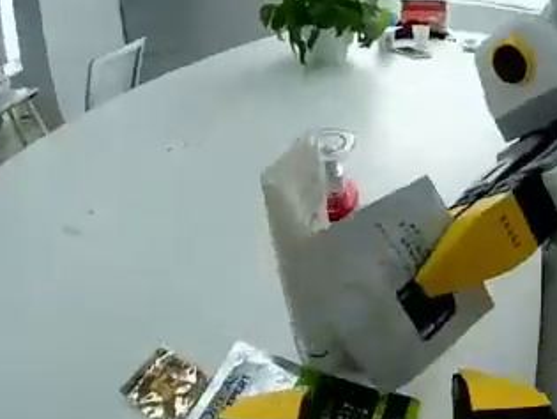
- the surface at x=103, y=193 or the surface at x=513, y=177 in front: surface at x=513, y=177
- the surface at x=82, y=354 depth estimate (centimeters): 31.6
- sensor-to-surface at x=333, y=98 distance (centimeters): 80.3
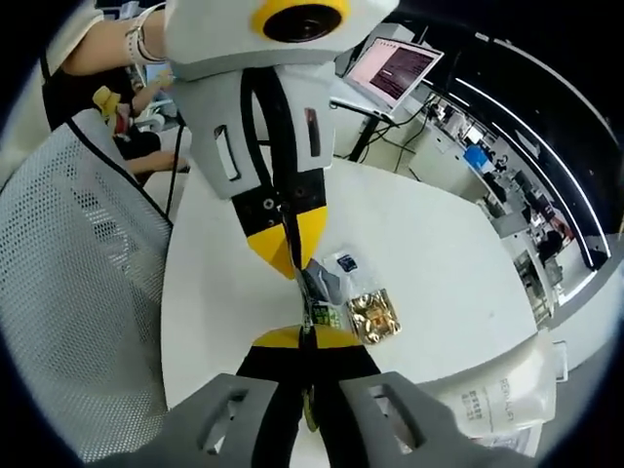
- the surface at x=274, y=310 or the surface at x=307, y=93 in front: surface at x=307, y=93
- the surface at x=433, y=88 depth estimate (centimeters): 334.0
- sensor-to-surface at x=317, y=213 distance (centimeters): 11.6
